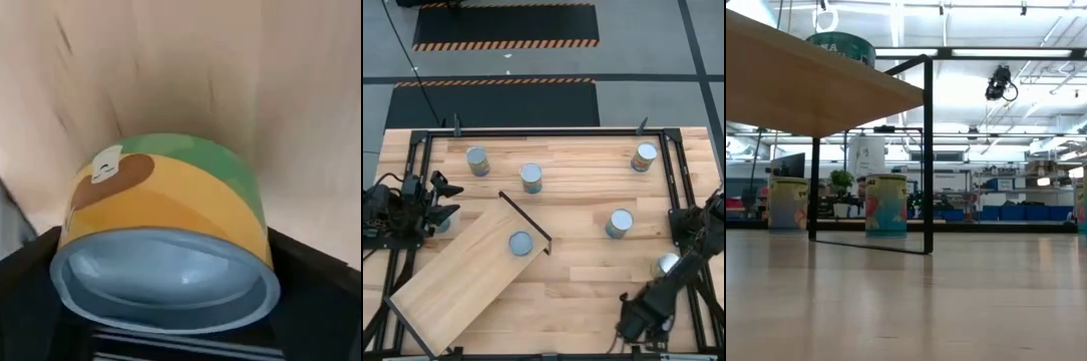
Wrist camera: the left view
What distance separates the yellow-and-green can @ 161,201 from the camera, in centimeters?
7 cm

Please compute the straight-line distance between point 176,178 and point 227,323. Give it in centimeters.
5 cm

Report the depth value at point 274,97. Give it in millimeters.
95 mm

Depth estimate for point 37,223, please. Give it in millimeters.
154 mm

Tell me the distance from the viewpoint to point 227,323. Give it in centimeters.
10 cm

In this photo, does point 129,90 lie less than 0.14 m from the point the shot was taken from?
yes

